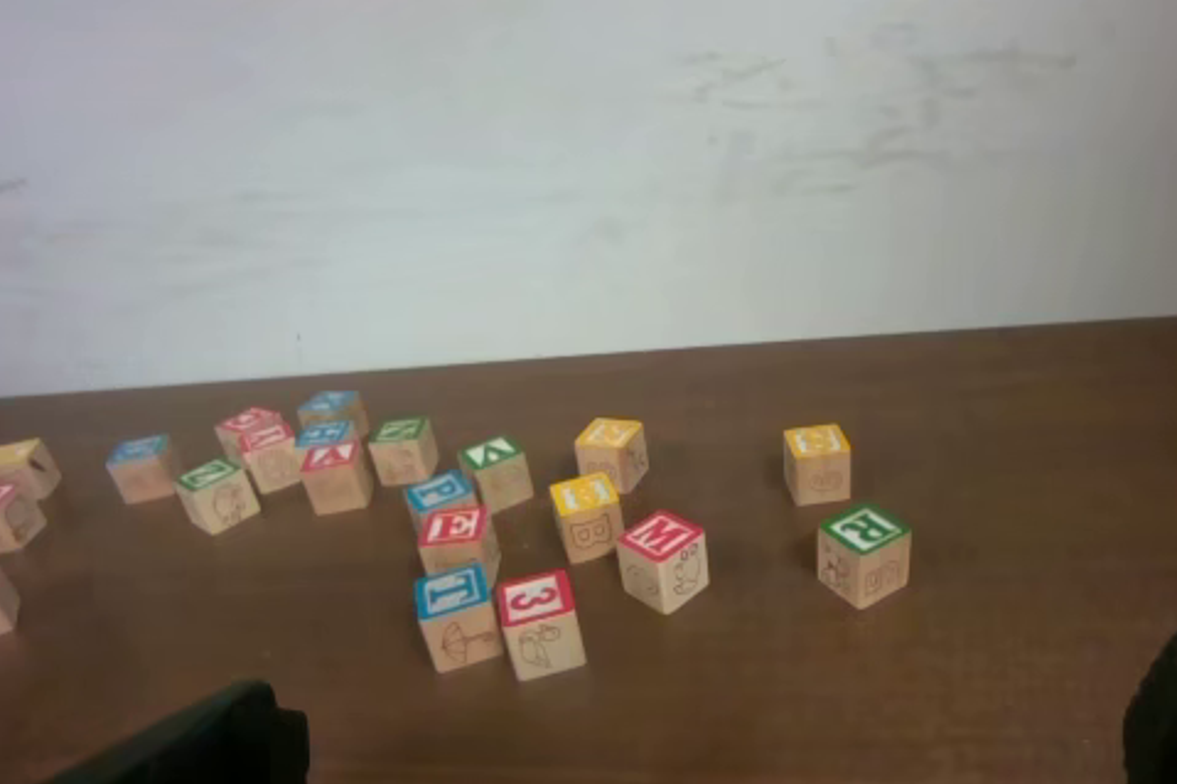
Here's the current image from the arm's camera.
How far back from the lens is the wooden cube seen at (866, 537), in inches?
13.7 inches
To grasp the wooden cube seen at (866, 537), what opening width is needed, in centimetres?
3.8 centimetres
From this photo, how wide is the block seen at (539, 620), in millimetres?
31 millimetres
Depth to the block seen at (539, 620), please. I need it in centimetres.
32.7 centimetres
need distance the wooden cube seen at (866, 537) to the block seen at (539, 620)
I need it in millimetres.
144 millimetres
